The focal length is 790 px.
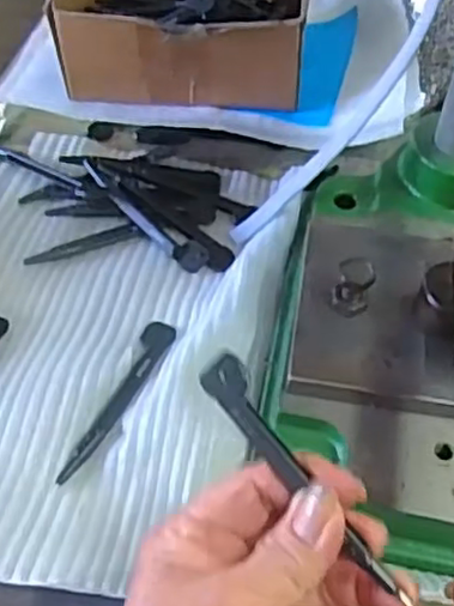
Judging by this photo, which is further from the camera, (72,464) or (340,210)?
(340,210)

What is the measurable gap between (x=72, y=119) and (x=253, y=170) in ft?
0.408

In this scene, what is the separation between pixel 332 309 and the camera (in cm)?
37.6

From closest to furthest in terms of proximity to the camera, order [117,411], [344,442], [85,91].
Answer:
[344,442], [117,411], [85,91]

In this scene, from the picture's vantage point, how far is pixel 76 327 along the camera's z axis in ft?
1.400

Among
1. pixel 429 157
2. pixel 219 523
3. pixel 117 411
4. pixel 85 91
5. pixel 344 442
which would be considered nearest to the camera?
pixel 219 523

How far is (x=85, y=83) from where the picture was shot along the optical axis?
0.510 m

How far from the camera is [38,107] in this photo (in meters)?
0.520

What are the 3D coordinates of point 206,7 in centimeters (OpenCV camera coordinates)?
(-1.3, -19.0, 49.5)

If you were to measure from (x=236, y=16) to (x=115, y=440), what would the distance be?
29.9cm

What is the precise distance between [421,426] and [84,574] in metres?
0.157

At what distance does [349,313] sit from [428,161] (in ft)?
0.389

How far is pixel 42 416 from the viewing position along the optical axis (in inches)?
15.40

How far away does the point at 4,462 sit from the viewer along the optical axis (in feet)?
1.238

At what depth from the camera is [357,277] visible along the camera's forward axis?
1.186 ft

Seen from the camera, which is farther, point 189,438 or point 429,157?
point 429,157

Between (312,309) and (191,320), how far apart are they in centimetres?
7.9

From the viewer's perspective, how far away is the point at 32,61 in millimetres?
545

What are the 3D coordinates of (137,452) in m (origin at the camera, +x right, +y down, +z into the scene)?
(-0.042, 0.069, 0.380)

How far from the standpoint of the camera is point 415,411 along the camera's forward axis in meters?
0.358

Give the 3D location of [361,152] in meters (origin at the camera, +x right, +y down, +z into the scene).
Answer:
(0.089, -0.099, 0.511)

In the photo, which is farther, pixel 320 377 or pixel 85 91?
pixel 85 91

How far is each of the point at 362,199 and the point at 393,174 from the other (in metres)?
0.025
